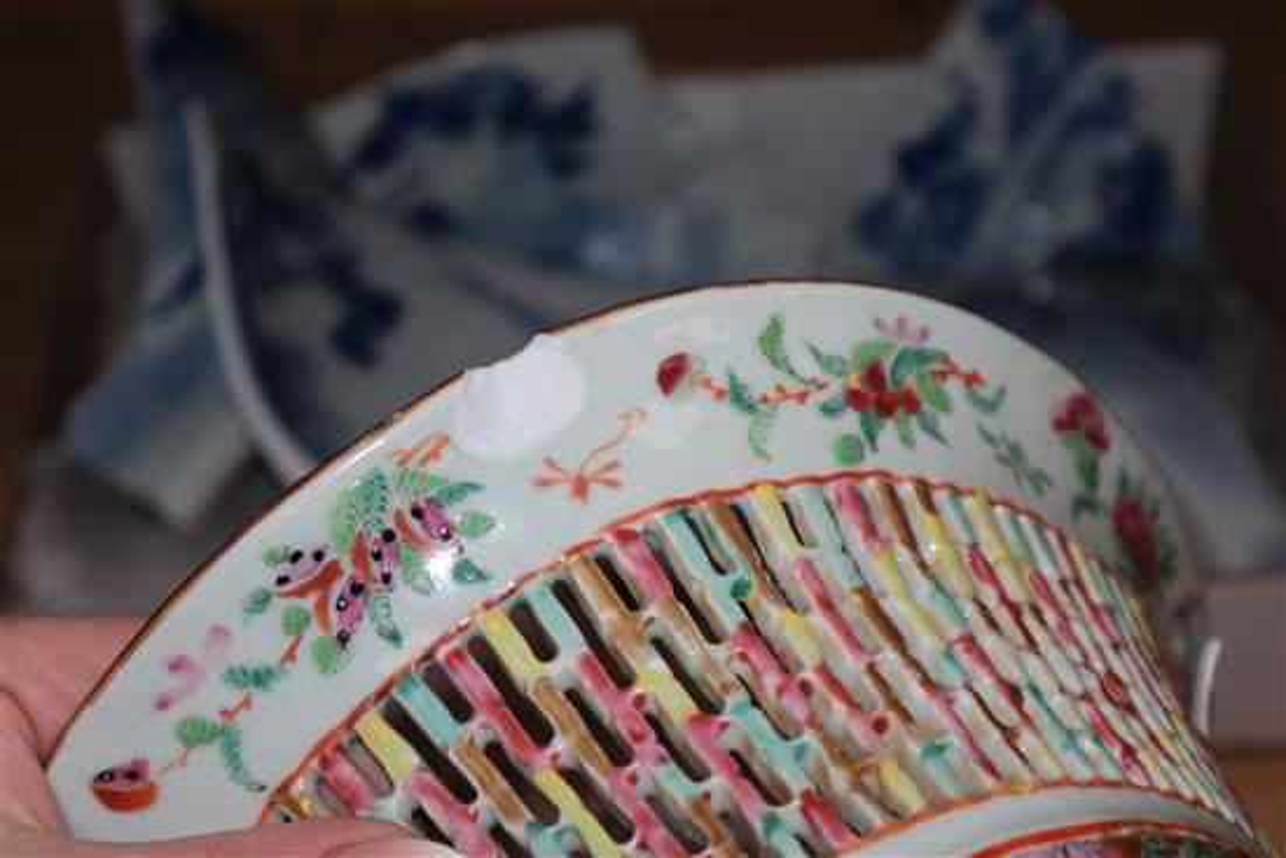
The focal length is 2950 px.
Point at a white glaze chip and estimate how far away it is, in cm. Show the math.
Position in the image: (517, 400)
Edge pixels: (457, 445), (578, 363)
Apparent span = sqrt((578 - 457)**2 + (445 - 363)**2) = 146 px
True span ~ 2.0 cm
Depth = focal length * true span / apparent span = 2950 * 2.0 / 146 = 40.4 cm
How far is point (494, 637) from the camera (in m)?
0.400
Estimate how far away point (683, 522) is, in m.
0.408
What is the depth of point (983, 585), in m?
0.419
